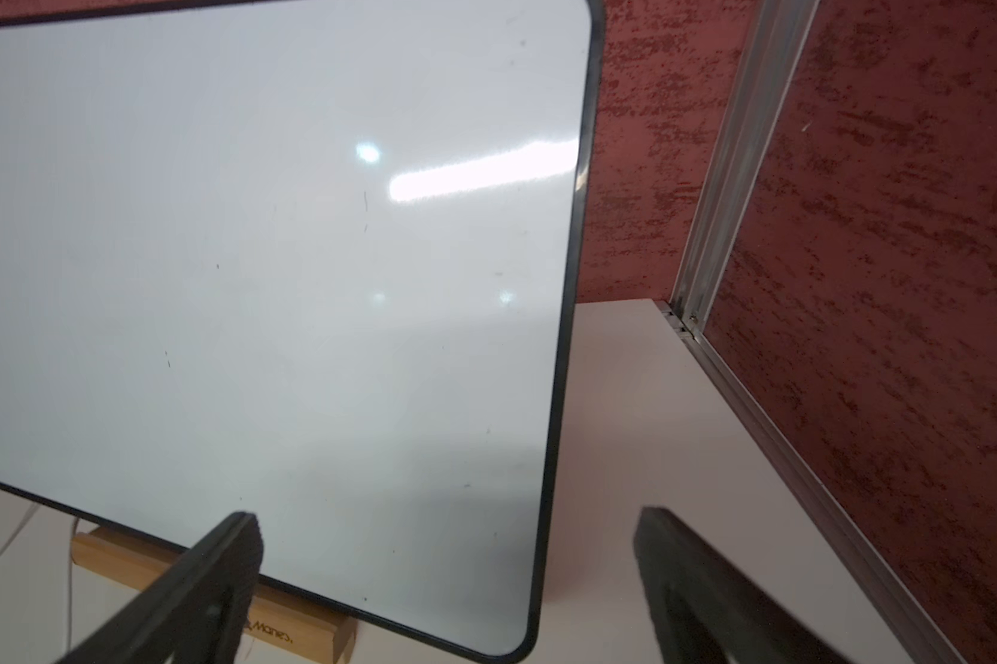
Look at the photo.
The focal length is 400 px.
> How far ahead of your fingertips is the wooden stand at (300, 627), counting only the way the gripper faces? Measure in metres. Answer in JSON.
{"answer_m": 0.057}
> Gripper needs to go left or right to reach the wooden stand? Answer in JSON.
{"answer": "left"}
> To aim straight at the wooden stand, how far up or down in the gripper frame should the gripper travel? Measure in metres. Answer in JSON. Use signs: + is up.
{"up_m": -0.149}
